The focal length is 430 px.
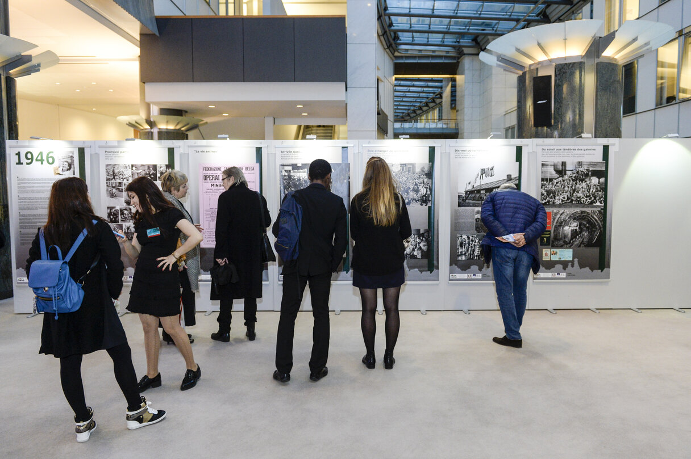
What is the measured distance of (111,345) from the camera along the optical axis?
2.50 metres

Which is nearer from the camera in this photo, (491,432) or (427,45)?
(491,432)

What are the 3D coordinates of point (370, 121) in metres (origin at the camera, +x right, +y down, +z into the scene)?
(0.59, -2.59, 10.38)

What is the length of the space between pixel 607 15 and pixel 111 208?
51.7 ft

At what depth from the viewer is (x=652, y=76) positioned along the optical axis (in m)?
12.0

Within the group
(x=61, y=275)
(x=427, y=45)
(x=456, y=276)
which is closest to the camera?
(x=61, y=275)

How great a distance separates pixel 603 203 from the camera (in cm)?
554

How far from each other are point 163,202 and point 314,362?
1.65m

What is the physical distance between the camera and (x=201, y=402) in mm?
3113

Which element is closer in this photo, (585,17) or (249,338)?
(249,338)

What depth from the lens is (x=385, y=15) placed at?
16.8m

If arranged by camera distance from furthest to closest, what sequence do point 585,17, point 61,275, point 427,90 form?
1. point 427,90
2. point 585,17
3. point 61,275

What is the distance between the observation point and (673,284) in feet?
18.8

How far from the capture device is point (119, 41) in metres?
8.24

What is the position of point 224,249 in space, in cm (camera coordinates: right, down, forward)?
(-117, 19, 421)

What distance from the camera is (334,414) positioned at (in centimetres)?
293

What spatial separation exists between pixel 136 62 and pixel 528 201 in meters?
8.99

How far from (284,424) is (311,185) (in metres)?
1.70

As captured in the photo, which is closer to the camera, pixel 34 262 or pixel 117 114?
pixel 34 262

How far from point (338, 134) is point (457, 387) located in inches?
518

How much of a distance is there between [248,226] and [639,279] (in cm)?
505

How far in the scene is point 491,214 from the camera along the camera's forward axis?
14.0 feet

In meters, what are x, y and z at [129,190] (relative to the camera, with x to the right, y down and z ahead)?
(-1.44, -0.26, 2.89)
